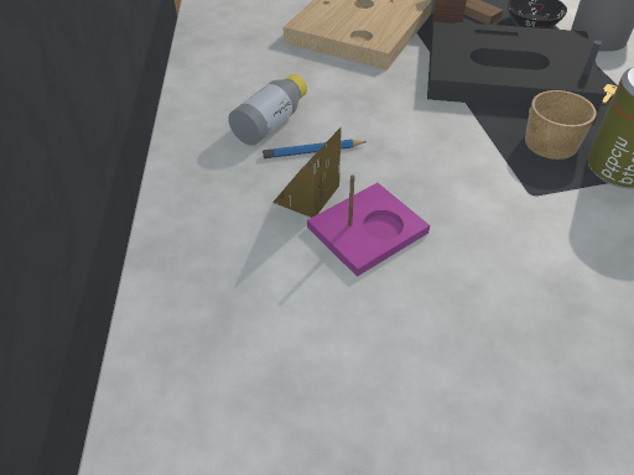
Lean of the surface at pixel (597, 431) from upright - 90°
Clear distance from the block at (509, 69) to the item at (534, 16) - 0.8 in
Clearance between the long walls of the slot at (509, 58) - 1.7 in
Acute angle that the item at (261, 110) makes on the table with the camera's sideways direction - 56°
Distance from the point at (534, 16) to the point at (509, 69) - 7.9 in
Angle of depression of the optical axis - 48°
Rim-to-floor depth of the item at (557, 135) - 1.7 in
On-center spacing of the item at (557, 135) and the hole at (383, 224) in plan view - 9.8 in
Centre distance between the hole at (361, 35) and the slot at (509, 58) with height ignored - 7.8 in
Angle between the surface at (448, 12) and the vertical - 0°
